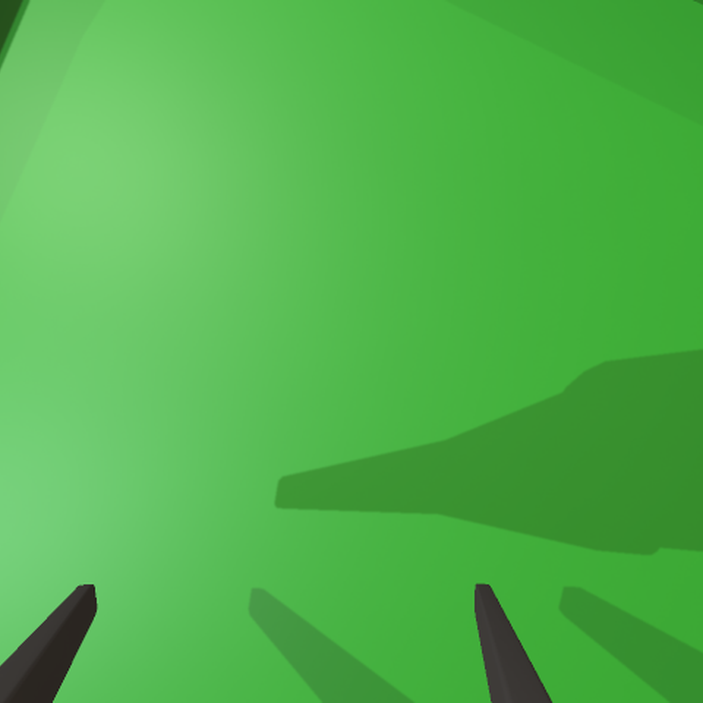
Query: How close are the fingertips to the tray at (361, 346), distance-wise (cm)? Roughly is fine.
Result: 6 cm
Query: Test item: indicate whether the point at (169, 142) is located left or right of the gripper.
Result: left
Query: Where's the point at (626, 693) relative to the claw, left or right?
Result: right
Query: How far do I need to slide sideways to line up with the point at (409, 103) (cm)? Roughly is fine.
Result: right 3 cm
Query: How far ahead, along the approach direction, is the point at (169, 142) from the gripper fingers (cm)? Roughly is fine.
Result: 6 cm
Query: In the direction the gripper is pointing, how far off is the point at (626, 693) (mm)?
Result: 15 mm
